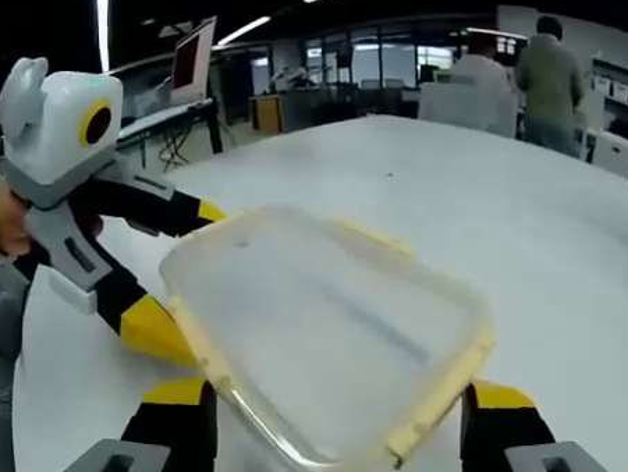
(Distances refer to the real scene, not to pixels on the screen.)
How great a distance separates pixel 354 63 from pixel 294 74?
121.3cm

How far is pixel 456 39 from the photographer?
161.42 inches

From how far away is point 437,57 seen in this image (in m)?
4.370

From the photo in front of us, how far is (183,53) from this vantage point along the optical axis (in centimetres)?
76.3

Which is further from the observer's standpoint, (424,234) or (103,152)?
(424,234)

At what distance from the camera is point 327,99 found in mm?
5054

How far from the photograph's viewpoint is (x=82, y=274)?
4.57 inches

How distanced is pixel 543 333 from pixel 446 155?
0.477 m

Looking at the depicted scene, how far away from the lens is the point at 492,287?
0.701ft

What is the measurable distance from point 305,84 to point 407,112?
2183mm

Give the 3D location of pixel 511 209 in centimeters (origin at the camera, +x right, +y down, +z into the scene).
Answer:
(26.1, -3.9, 32.8)

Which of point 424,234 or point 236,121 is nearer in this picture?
point 424,234

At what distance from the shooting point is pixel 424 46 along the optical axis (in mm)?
4436

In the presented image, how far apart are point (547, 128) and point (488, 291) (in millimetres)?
2217

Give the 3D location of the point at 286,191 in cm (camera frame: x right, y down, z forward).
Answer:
(-4.2, -6.7, 43.7)

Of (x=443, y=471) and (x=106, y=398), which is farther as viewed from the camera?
(x=106, y=398)

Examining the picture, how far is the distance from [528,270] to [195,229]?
0.956 feet

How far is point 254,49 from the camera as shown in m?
5.515

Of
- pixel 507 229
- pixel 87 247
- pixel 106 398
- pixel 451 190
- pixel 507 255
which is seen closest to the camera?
pixel 87 247

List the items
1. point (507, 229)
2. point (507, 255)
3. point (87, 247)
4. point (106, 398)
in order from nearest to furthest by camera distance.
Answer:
point (87, 247)
point (106, 398)
point (507, 255)
point (507, 229)

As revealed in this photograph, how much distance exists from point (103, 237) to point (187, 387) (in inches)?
16.82

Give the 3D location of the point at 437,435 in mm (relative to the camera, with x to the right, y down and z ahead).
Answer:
(65, 106, 121)

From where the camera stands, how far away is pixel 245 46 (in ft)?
17.916
